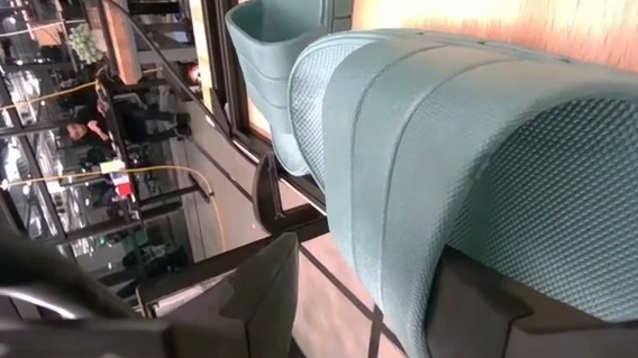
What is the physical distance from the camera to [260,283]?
2.78 inches

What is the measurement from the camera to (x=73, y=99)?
369.7cm

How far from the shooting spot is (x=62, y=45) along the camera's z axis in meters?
2.691

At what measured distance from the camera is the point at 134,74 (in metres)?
1.550

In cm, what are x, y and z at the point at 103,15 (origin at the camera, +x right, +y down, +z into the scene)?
(-89.8, -68.4, 152.5)

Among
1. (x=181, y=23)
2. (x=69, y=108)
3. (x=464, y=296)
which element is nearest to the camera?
(x=464, y=296)

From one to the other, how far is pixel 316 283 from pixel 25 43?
292.0cm

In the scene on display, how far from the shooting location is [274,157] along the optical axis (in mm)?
393

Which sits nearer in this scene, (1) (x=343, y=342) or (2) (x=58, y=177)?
(1) (x=343, y=342)

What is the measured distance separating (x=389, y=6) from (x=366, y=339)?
6.770ft

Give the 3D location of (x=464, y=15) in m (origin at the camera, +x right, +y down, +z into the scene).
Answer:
(0.078, -0.088, 0.195)

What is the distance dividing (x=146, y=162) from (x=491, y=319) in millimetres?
4739

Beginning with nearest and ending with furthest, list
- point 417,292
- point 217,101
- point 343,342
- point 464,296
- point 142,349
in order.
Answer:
point 142,349 < point 464,296 < point 417,292 < point 217,101 < point 343,342

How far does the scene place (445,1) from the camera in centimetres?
20.3

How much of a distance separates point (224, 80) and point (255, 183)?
0.588 feet

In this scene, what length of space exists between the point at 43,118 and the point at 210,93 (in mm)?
4098

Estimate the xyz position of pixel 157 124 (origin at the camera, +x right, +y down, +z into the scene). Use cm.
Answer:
(-177.7, -60.5, 402.6)

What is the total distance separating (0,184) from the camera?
3720mm

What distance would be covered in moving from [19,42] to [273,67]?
3.604 meters

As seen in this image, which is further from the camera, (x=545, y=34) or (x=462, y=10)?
(x=462, y=10)

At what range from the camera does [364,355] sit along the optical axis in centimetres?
209.3

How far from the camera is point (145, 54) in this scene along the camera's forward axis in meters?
1.565
